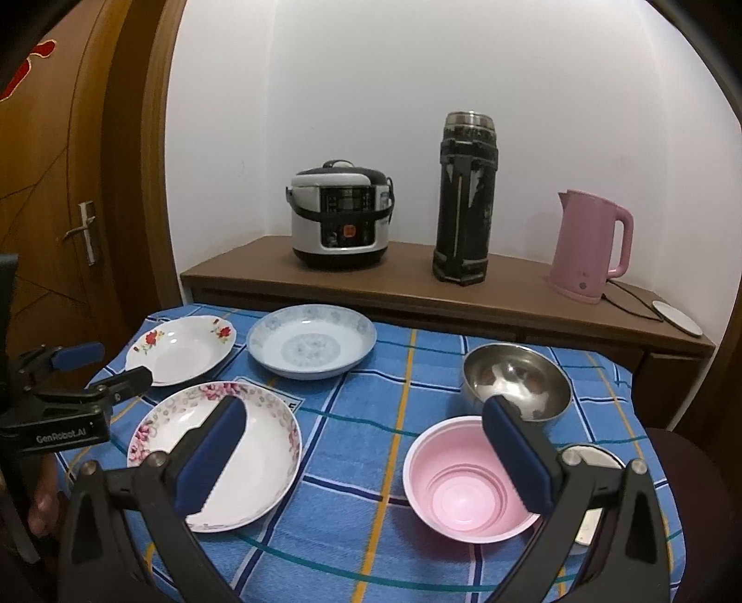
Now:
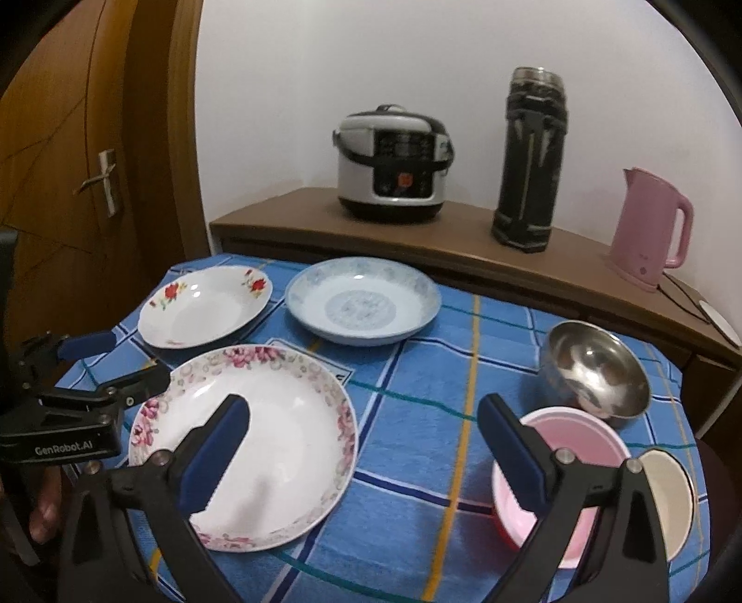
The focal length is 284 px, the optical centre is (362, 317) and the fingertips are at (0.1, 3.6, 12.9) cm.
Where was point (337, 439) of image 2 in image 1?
[288, 450]
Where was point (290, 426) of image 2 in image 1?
[253, 443]
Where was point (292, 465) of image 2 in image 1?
[254, 472]
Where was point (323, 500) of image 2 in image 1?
[276, 496]
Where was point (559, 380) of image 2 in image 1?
[473, 395]
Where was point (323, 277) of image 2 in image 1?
[279, 323]
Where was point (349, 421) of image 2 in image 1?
[296, 436]
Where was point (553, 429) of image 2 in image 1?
[464, 434]
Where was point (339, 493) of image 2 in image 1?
[287, 488]
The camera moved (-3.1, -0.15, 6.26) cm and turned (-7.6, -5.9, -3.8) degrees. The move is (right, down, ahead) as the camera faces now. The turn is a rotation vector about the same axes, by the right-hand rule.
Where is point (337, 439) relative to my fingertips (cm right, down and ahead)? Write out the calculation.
In image 1: (288, 450)
Lens distortion: too large to triangulate
Depth by eye: about 18.8 cm
Right of the camera: about -1.8 cm
Down from the camera: about 8.6 cm
Offset = (right, down, depth) - fingertips = (-1.8, 8.6, 18.8) - (0.1, 3.6, 12.9) = (-1.9, 5.0, 5.9) cm
Between the fingers? no
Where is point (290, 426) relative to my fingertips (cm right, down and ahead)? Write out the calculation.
In image 1: (253, 443)
Lens distortion: too large to triangulate
Depth by eye: about 20.4 cm
Right of the camera: about -5.6 cm
Down from the camera: about 8.4 cm
Offset = (right, down, depth) - fingertips = (-5.6, 8.4, 20.4) - (0.1, 3.6, 12.9) = (-5.7, 4.8, 7.5) cm
Between the fingers? no
